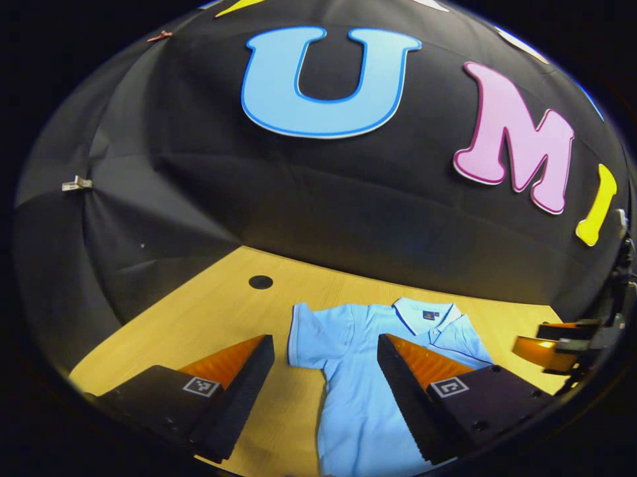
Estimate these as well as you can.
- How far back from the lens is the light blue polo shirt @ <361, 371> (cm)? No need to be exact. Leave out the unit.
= 24
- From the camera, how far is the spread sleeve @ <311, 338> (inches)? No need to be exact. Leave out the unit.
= 12
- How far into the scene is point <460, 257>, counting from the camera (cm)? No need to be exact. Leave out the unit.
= 37
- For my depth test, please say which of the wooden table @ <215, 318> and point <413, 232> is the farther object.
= point <413, 232>
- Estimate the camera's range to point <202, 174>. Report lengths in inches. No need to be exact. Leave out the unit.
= 16
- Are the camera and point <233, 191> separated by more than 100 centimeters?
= no
